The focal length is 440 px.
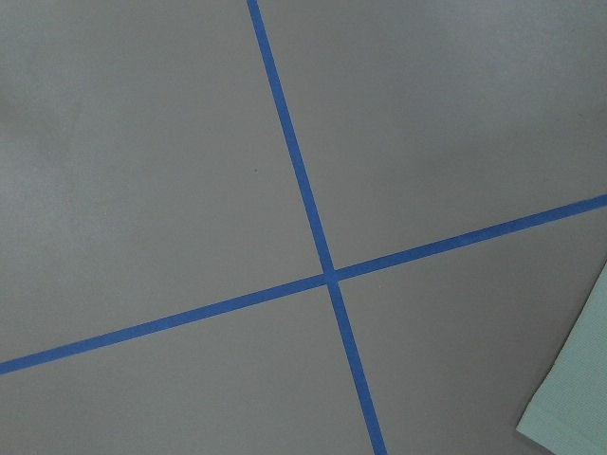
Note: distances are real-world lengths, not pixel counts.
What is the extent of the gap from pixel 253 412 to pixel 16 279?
0.247m

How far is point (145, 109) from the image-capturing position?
42.3 cm

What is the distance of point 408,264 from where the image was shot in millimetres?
381

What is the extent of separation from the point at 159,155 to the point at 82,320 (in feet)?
0.537

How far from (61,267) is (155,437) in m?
0.172

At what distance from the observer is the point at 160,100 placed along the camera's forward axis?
1.390 feet

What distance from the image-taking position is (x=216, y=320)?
1.254ft

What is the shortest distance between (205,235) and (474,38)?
31.1 centimetres

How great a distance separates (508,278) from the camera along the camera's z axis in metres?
0.373

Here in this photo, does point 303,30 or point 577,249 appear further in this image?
point 303,30

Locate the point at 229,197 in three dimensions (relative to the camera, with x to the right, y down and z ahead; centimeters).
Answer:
(-6.8, -3.0, 40.1)

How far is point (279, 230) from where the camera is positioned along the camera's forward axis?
393 millimetres

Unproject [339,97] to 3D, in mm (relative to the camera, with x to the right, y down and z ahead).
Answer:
(33, -124, 413)

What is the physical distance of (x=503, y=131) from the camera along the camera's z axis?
397 millimetres

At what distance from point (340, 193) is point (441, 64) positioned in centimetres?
15.6

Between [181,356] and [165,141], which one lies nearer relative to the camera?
[181,356]

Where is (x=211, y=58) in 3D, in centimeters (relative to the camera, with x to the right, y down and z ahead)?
(-8.9, -16.7, 42.9)

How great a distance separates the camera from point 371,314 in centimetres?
37.5

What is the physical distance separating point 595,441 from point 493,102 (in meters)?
0.294

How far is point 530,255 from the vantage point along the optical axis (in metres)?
0.376
